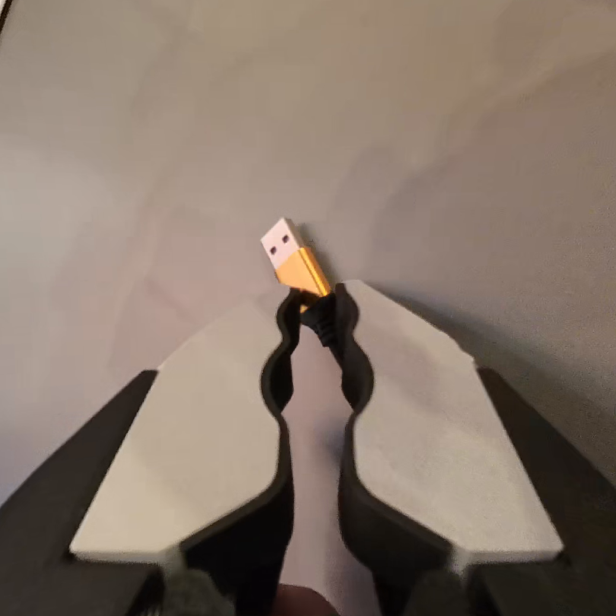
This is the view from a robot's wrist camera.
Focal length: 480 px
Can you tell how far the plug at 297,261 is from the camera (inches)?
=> Roughly 5.8 inches.
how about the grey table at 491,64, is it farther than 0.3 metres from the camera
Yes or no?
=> No.
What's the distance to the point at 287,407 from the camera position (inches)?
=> Maybe 6.0 inches.
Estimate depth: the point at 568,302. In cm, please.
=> 11.7 centimetres.
